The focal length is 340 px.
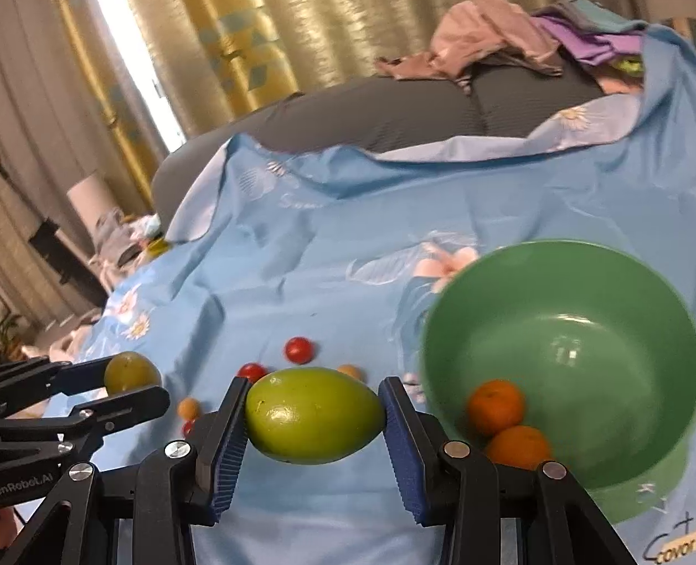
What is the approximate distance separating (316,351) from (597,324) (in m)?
0.270

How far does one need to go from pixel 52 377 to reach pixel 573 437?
34.6 centimetres

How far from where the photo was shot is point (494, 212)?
1.410 feet

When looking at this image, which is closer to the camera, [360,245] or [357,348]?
[357,348]

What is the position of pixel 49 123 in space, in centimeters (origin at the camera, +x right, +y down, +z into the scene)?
(-121.6, -69.5, 88.7)

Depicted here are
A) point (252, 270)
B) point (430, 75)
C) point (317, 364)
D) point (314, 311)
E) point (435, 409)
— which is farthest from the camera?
point (430, 75)

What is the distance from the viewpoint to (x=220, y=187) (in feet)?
2.167

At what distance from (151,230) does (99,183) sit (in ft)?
1.672

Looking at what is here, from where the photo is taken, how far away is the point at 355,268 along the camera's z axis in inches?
15.11

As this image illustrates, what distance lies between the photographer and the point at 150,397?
14.4 centimetres

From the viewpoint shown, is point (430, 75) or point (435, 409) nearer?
point (435, 409)

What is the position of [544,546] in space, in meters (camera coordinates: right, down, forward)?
(0.042, 0.052, 0.045)

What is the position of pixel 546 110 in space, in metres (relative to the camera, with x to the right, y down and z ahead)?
(0.362, -0.309, 0.480)

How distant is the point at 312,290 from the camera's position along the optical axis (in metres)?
0.398

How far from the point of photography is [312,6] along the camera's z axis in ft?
2.518

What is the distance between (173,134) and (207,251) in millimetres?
706

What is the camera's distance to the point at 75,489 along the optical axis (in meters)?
0.048

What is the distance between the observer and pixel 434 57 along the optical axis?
21.89 inches

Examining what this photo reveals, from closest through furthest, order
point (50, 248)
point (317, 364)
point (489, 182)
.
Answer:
point (317, 364), point (489, 182), point (50, 248)

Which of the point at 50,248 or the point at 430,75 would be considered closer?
the point at 430,75

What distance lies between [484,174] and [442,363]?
41.6 centimetres

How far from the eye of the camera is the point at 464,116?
1.801ft

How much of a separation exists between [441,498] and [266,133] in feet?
2.233
